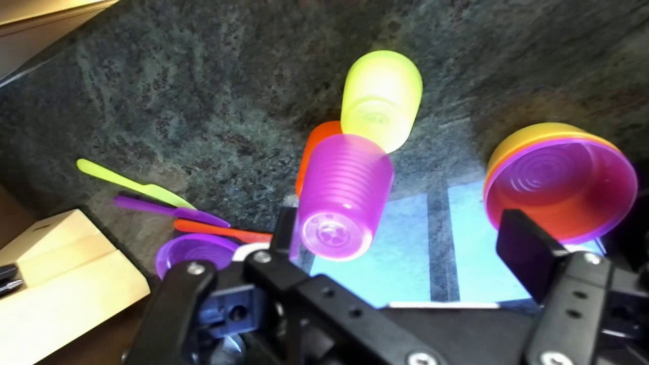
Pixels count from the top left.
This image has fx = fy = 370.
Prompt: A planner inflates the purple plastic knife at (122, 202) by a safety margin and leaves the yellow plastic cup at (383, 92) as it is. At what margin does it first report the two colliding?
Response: 27.2 centimetres.

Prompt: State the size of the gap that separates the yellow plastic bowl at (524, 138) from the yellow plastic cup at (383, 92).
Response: 8.6 centimetres.

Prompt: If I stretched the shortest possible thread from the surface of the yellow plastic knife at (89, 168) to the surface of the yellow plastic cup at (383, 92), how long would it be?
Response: 29.1 centimetres.

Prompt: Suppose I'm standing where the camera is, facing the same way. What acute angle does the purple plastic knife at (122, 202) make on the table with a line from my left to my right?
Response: 5°.

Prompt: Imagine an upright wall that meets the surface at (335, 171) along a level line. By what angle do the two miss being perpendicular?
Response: 80°.

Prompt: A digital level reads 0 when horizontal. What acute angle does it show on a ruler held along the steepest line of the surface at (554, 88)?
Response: 0°.

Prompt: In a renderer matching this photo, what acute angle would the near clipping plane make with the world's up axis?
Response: 53°.

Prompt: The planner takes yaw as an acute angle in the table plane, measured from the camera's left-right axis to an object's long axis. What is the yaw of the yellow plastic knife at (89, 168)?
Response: 17°.

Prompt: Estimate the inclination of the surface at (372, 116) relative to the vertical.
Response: 88°.

